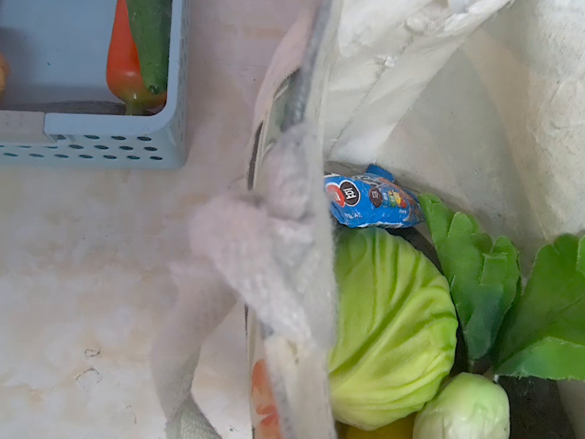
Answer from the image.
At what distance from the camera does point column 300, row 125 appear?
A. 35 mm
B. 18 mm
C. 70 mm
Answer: C
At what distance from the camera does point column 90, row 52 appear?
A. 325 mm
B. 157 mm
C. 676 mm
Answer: A
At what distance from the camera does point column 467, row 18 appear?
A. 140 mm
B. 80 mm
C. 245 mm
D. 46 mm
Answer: A
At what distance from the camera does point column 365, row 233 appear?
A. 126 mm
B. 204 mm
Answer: B
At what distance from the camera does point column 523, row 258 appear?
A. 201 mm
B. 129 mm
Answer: A
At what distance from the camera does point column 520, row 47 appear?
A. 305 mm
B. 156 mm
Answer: B
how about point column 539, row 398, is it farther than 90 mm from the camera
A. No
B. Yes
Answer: B
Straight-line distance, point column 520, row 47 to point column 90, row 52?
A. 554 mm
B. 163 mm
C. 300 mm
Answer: C
